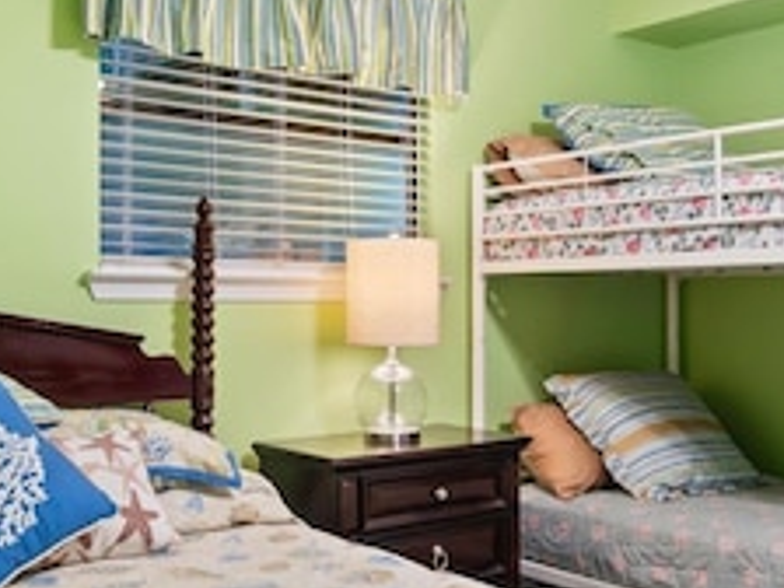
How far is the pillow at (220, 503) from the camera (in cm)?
227.1
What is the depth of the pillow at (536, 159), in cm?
350.6
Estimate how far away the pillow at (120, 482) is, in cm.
206.0
